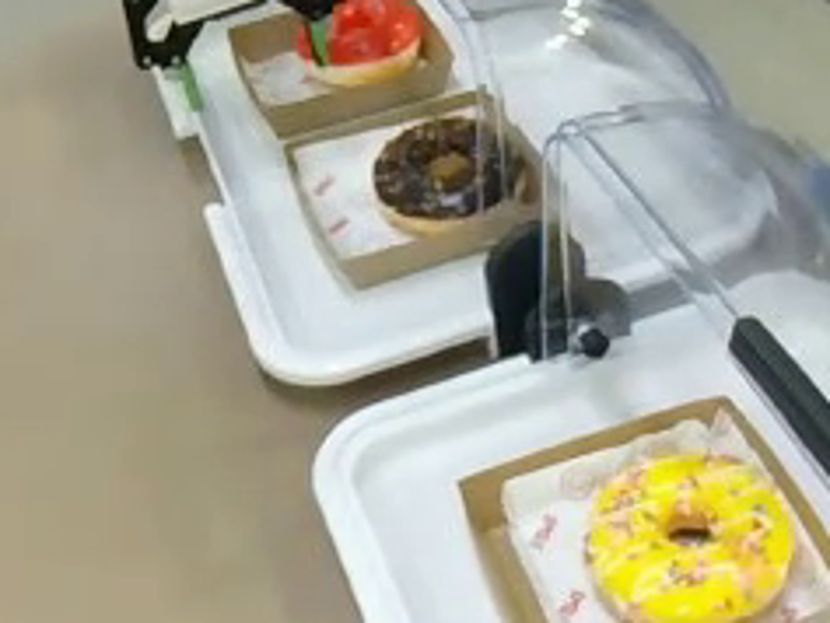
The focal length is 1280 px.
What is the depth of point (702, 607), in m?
0.522
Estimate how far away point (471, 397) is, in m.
0.639
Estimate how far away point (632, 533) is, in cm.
55.4
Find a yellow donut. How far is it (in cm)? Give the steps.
Pixel: (688, 530)
Edge pixels: (586, 546), (793, 546)
Span in the image = 793 - 586 = 207 px
True span: about 9.3 cm
Depth = focal length * true span / span in the image = 1280 * 9.3 / 207 = 57.5 cm
